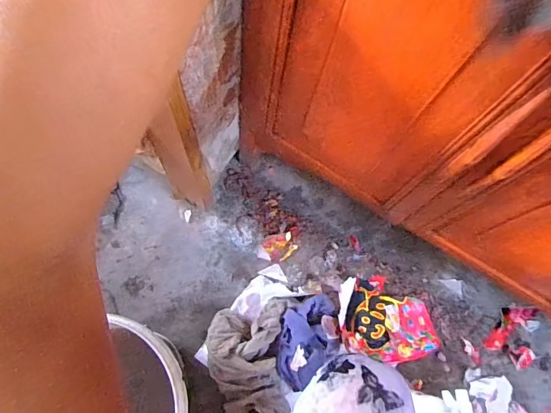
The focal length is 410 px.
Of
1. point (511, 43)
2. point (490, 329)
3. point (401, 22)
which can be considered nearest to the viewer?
point (511, 43)

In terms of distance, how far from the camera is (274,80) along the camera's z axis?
22.23 inches

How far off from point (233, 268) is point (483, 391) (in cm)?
52.4

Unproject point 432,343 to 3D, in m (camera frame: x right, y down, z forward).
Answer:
(0.299, 0.265, 0.807)

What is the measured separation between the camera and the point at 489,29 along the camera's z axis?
1.117ft

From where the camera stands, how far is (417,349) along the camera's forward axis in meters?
0.802

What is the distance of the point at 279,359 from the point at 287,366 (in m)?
0.019

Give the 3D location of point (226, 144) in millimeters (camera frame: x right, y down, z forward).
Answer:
(-87, -107, 728)

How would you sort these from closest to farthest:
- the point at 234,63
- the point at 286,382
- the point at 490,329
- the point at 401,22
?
1. the point at 401,22
2. the point at 234,63
3. the point at 286,382
4. the point at 490,329

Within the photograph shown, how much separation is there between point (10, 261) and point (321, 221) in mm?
756

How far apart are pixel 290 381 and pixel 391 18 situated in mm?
607

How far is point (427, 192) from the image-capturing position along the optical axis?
0.566 meters

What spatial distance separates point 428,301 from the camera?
0.839m

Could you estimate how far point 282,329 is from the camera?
74.9 cm

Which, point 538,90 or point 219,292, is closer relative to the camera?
point 538,90

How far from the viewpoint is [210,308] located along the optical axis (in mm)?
796

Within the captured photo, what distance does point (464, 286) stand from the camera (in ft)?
2.814

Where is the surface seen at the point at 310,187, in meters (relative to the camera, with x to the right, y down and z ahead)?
(0.072, -0.040, 0.894)

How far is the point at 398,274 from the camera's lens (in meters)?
0.850

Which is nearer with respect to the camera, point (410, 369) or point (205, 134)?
point (205, 134)

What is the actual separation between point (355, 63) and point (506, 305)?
646mm

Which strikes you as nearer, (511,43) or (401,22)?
(511,43)

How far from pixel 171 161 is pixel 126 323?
31.9 cm
